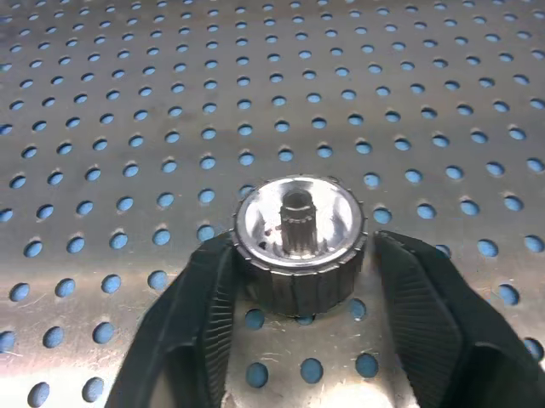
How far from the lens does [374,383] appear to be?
9.4cm

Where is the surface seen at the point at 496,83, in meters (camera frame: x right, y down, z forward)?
(0.113, -0.058, 0.161)

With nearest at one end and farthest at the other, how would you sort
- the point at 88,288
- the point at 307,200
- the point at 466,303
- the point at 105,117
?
1. the point at 466,303
2. the point at 307,200
3. the point at 88,288
4. the point at 105,117

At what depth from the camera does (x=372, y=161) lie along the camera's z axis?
0.137 metres

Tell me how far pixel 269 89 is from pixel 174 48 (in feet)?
0.225

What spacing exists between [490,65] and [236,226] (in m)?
0.161

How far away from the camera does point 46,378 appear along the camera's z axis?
10.1 cm

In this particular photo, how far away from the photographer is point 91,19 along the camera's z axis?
0.699 feet

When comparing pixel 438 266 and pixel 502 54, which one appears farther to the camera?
pixel 502 54

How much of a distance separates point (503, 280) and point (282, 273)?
78 mm

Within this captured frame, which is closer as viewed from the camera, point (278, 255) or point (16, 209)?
point (278, 255)

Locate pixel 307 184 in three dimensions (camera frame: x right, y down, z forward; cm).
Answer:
(1.3, -0.6, 10.4)

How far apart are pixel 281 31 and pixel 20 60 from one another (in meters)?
0.152

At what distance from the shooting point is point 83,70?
0.187m

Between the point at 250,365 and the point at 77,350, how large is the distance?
0.179 feet

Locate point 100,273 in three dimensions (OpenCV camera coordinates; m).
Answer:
(-0.057, 0.025, 0.118)

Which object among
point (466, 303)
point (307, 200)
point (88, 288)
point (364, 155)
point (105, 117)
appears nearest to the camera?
point (466, 303)

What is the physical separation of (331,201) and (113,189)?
0.296ft

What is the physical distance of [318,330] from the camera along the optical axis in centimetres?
10.3

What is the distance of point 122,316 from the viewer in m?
0.109

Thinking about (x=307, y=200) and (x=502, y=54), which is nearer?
(x=307, y=200)

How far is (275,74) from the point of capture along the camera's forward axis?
17.1 cm

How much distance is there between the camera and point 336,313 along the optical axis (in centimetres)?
10.5
